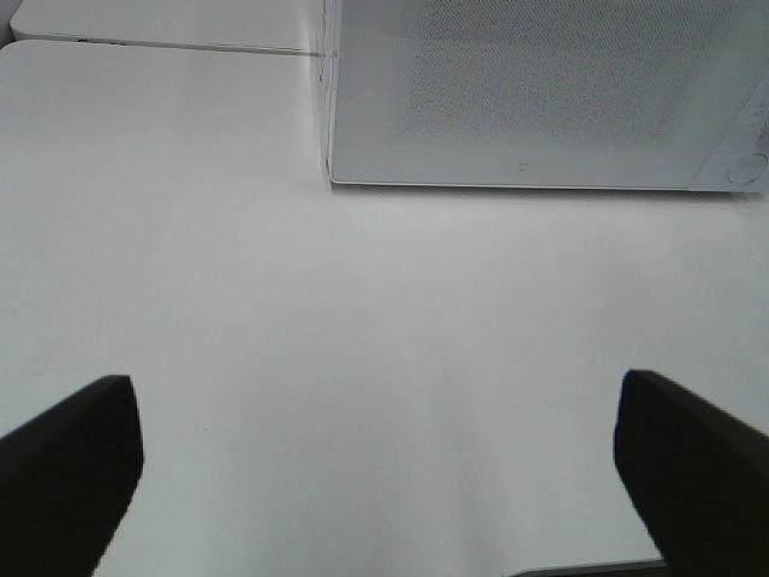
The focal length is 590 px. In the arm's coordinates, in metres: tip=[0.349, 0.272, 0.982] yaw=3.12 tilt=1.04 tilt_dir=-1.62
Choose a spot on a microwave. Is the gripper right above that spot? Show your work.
Microwave: pixel (633, 95)
Spot straight below the gripper: below the picture
Error right in the picture: about 0.208 m
Error up in the picture: about 0.342 m
Picture right, in the arm's axes = (cos(yaw), sin(yaw)) = (cos(3.12), sin(3.12)) = (-1.000, 0.022)
Picture up, in the arm's axes = (-sin(yaw), cos(yaw)) = (-0.022, -1.000)
Move = error right * picture right + error up * picture up = 0.208 * (-1.000, 0.022) + 0.342 * (-0.022, -1.000) = (-0.216, -0.337) m
Goal = tip + move = (0.349, 0.272) + (-0.216, -0.337) = (0.133, -0.065) m
Length of the move = sqrt((-0.216)^2 + (-0.337)^2) = 0.400 m
Lined up (within 0.02 m)? 0.400 >= 0.02, so no
